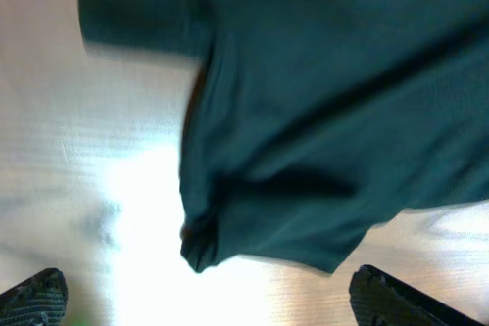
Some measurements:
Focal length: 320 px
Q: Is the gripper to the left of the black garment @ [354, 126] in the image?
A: Yep
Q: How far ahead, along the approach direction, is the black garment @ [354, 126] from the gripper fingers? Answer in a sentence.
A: Ignoring sideways offset, the black garment @ [354, 126] is ahead of the fingertips along the tool axis by 6.6 in.
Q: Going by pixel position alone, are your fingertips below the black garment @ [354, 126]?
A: Yep.
